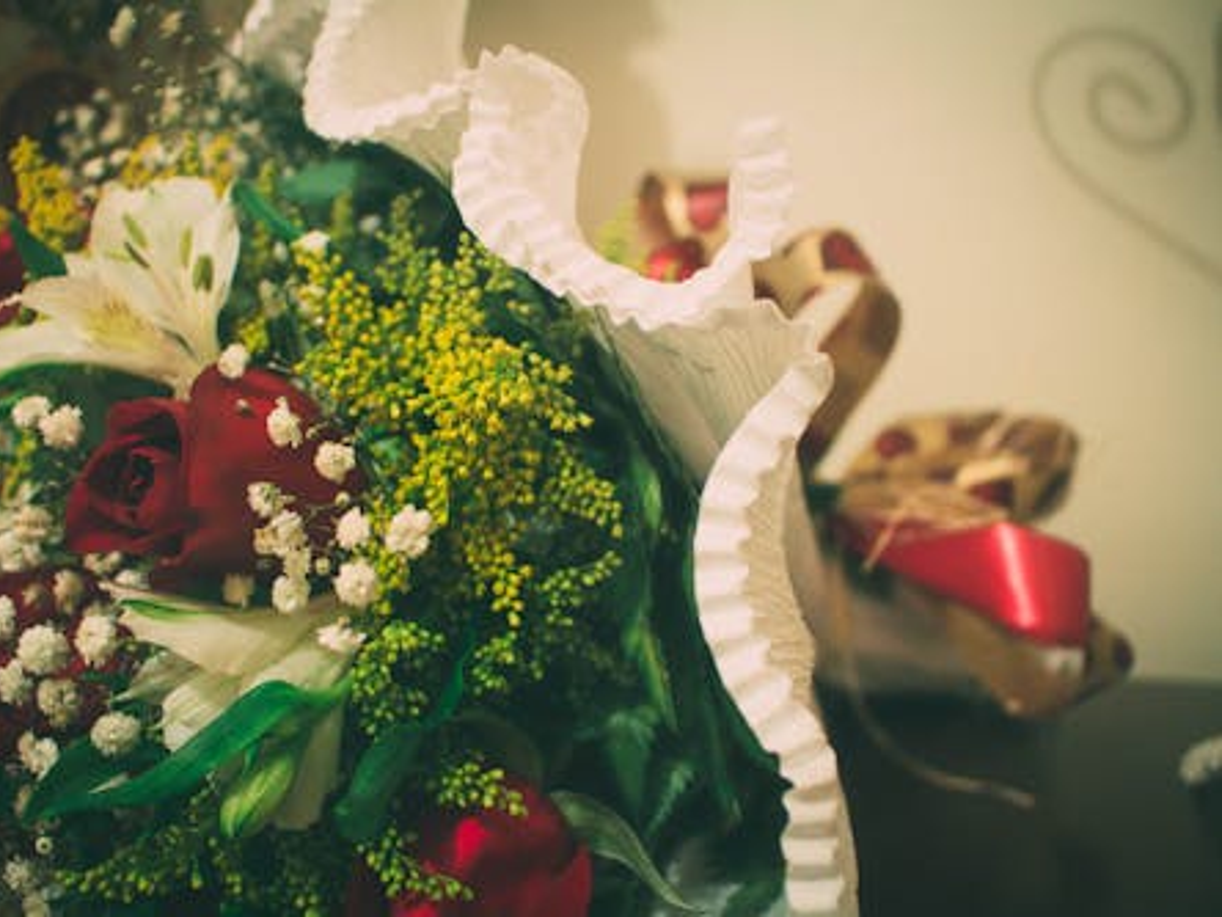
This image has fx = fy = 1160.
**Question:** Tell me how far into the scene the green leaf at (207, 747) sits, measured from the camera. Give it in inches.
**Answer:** 9.7 inches or so.

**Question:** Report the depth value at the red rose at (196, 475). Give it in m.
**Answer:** Somewhere near 0.256 metres.

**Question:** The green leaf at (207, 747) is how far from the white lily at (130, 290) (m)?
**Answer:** Around 0.117 metres.

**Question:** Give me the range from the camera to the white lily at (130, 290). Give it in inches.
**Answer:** Around 11.4 inches.

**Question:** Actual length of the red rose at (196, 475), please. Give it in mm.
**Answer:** 60 millimetres end to end.

